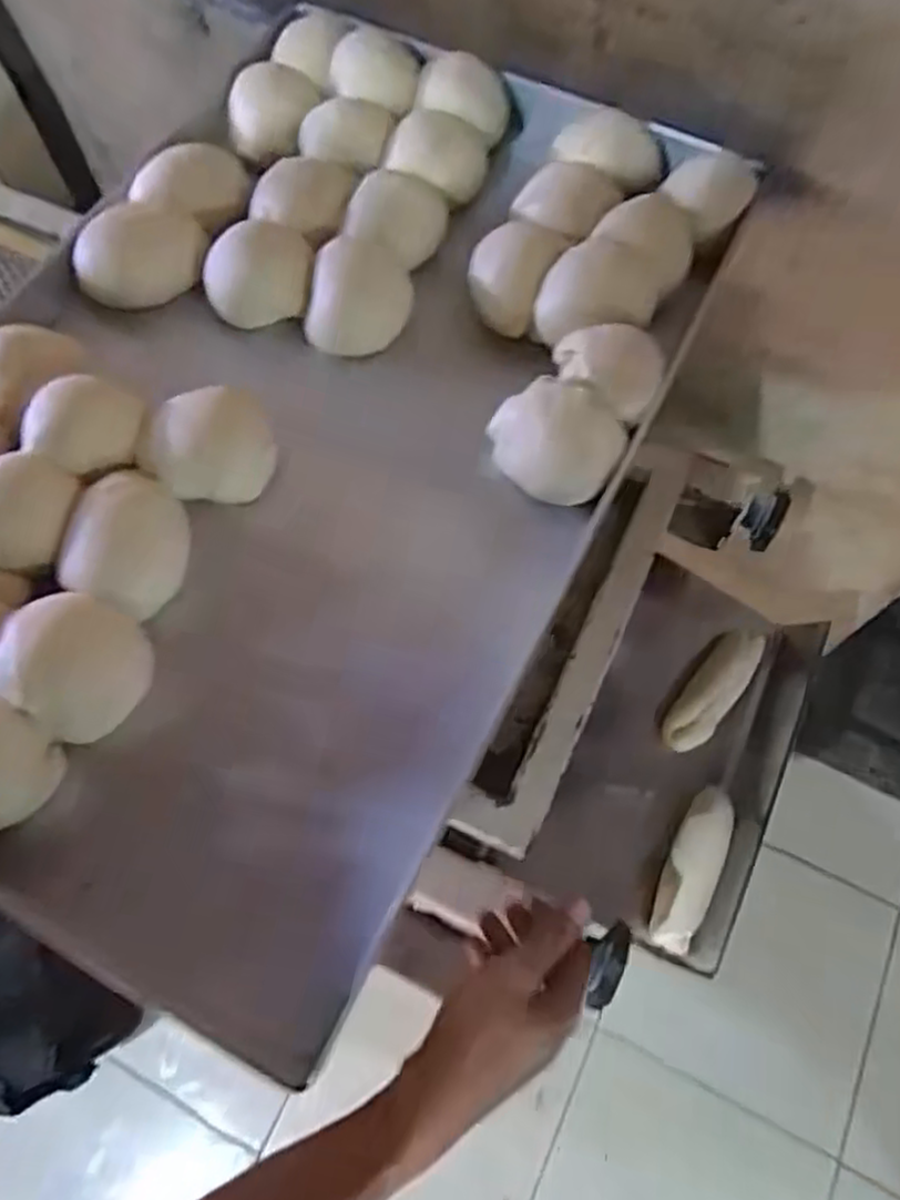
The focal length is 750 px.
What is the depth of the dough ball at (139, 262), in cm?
57.2
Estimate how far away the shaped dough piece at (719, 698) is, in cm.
80.2
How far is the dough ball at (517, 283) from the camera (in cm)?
55.1
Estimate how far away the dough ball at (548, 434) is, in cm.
50.4
